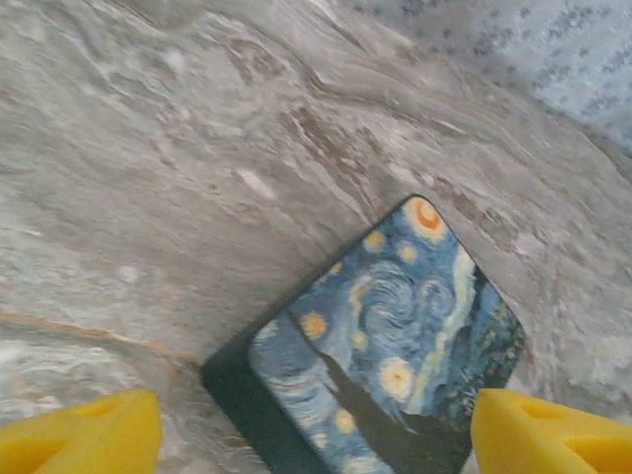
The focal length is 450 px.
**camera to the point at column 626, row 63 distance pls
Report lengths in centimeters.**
59.3 centimetres.

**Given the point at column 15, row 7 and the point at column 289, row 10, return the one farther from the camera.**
The point at column 289, row 10.

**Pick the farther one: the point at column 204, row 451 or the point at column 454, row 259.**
The point at column 454, row 259.

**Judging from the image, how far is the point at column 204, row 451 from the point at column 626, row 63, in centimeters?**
68.2 centimetres.

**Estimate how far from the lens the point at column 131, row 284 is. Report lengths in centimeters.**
25.6 centimetres.

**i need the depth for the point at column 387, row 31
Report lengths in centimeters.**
50.3 centimetres.

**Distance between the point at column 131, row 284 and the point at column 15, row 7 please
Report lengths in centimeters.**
19.8 centimetres.

